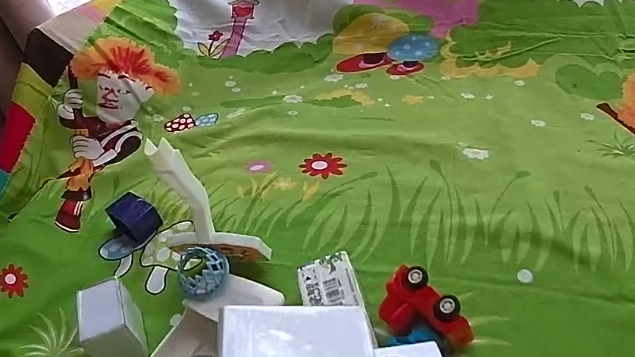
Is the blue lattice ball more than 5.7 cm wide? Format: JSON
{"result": false}
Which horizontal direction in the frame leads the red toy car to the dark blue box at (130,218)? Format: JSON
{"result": "left"}
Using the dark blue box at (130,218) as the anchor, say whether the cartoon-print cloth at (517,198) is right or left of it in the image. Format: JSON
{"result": "right"}
